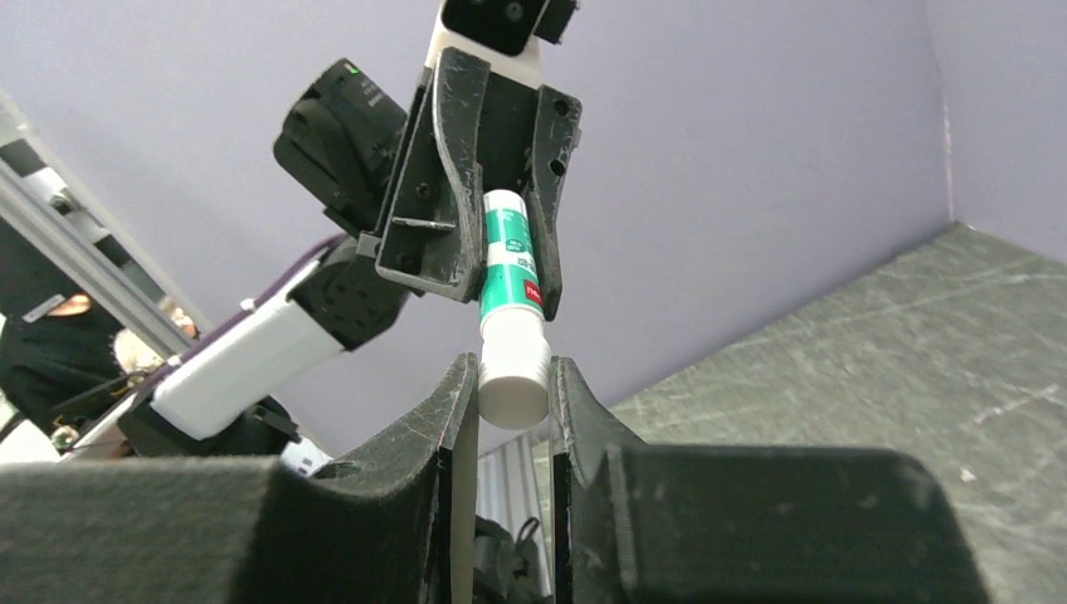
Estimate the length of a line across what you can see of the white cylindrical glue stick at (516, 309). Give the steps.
Actual size ≈ 1.8 cm
Edge pixels: (479, 310), (542, 309)
Size in the image = √((542 − 479)² + (310 − 309)²) = 63 px
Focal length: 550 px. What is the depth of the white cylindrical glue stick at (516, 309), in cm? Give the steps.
Distance = focal length × actual size / size in the image = 550 × 1.8 / 63 = 15.7 cm
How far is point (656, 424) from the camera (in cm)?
75.8
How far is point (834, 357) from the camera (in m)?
0.693
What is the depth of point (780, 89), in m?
0.684
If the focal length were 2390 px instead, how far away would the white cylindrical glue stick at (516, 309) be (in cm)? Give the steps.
Distance = focal length × actual size / size in the image = 2390 × 1.8 / 63 = 68.3 cm
